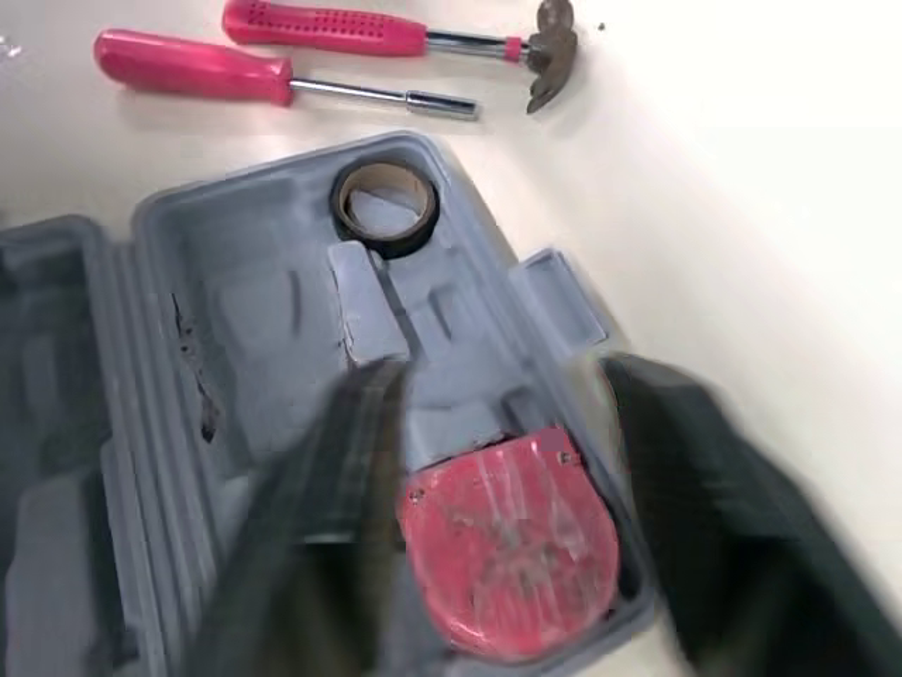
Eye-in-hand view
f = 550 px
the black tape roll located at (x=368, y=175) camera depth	22.7 centimeters.
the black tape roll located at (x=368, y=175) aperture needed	4.4 centimeters.
